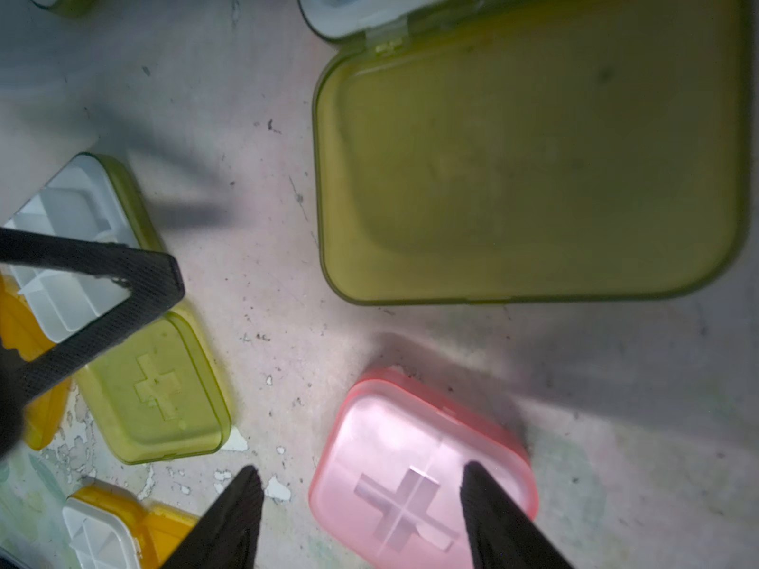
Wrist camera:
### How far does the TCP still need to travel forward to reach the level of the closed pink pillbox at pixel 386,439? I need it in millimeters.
18 mm

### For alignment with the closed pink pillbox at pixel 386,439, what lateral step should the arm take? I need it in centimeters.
right by 1 cm

